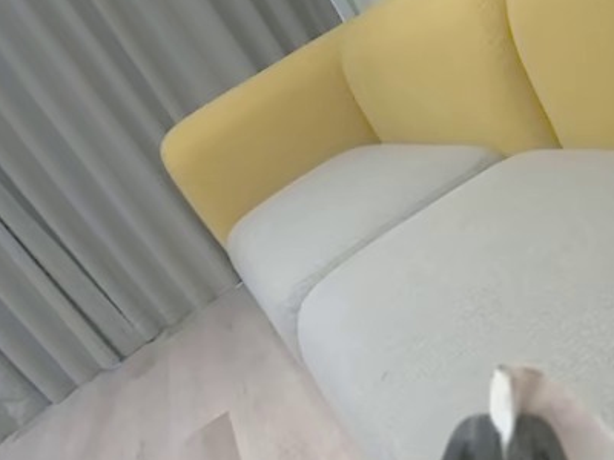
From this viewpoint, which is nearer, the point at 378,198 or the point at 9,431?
the point at 378,198

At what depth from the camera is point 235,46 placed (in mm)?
3295

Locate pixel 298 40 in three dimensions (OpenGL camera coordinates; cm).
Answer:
(-1.0, 75.1, -332.8)

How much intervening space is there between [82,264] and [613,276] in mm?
2830

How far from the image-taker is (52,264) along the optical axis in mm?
3247

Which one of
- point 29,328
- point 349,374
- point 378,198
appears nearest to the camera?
point 349,374

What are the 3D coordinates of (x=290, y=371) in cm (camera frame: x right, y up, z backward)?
(-4.5, -37.8, -205.5)

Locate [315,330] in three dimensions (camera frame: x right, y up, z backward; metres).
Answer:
(0.012, -0.151, -1.162)

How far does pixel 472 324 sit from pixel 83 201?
8.785ft

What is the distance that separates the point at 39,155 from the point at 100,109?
0.283 m

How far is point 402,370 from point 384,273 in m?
0.320

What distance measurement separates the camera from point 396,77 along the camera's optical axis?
2.001 metres

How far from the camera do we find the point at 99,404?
2894 mm

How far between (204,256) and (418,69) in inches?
68.01

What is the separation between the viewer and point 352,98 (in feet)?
8.120

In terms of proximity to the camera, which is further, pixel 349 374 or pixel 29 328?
pixel 29 328

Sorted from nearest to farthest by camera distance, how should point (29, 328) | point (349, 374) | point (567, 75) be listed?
1. point (349, 374)
2. point (567, 75)
3. point (29, 328)

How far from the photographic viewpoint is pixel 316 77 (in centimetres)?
246.9

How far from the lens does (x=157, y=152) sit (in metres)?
3.274

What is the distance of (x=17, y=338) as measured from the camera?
3.244 m

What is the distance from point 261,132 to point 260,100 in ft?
0.309

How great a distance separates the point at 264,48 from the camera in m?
3.306

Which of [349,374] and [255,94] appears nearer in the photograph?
[349,374]
